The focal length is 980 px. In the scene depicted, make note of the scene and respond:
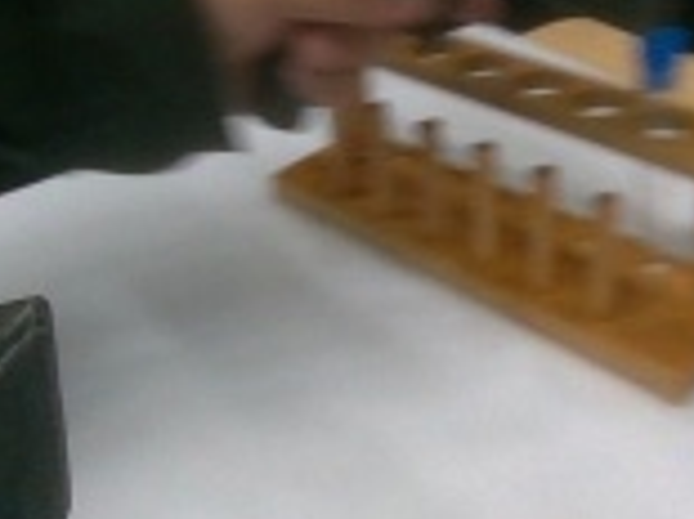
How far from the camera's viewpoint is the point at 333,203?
0.474 meters

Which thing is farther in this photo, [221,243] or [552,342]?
[221,243]

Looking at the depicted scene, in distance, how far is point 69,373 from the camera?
41.4cm

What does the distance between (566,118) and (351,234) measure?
0.133 metres

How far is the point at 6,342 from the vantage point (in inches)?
3.20

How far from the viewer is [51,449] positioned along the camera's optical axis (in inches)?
3.44

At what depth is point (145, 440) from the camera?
37.6cm

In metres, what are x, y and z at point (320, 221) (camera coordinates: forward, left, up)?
(0.488, 0.012, 0.019)

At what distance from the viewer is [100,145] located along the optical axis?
1.102 feet

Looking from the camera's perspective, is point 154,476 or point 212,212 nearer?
point 154,476

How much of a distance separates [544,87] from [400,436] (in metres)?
0.158

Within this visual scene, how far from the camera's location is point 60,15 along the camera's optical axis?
0.318 metres

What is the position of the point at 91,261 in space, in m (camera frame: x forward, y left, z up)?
(0.482, 0.121, -0.001)

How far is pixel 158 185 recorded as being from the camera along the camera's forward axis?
21.10 inches

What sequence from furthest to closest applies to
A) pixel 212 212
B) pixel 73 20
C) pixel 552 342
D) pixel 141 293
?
pixel 212 212, pixel 141 293, pixel 552 342, pixel 73 20

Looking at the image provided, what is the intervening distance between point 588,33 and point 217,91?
438mm

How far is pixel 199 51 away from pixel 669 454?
0.704ft

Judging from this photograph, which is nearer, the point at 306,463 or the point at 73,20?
the point at 73,20

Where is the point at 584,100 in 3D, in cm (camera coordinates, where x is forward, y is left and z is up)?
(38.8, -9.6, 6.4)

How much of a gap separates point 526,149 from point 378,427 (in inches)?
8.54

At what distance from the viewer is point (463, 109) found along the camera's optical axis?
0.566 metres

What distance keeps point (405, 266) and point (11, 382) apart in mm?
374

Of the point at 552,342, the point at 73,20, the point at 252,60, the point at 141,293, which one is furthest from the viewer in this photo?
the point at 141,293
